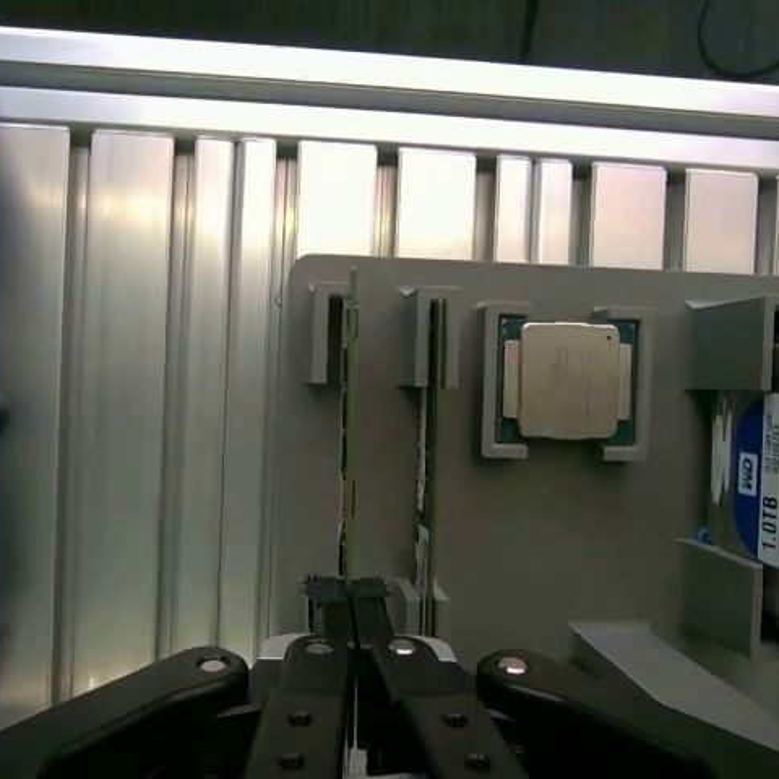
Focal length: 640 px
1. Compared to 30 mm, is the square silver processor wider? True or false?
True
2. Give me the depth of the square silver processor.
238 mm
